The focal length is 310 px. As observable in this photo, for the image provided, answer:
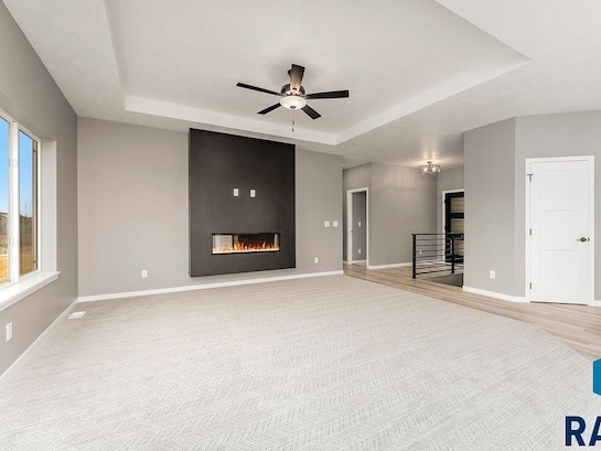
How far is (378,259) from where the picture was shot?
7.96m

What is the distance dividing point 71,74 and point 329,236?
5.04 meters

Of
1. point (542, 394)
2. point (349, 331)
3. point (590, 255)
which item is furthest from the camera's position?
point (590, 255)

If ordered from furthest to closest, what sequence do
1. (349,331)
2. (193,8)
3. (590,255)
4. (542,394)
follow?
(590,255)
(349,331)
(193,8)
(542,394)

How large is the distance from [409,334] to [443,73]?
3013 mm

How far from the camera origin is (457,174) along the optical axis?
854cm

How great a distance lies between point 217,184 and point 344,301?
112 inches

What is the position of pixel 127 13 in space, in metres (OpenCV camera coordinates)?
(-1.48, -1.82, 2.70)

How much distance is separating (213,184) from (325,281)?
275cm

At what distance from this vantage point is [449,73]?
3.58 metres

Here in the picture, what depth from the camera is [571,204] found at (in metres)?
4.29

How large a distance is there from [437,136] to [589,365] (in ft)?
13.4

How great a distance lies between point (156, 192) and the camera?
16.8 ft

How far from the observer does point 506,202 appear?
180 inches

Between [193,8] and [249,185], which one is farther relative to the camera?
[249,185]

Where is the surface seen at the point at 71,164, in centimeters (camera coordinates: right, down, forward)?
(-312, -83, 433)

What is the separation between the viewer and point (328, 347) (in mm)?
2814

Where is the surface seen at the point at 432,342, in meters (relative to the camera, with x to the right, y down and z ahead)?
(1.26, 1.11, 2.88)

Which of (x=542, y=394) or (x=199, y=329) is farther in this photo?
(x=199, y=329)

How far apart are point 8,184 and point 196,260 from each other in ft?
8.58

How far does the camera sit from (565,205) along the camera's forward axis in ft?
14.2

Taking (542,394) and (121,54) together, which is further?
(121,54)

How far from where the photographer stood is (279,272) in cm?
628
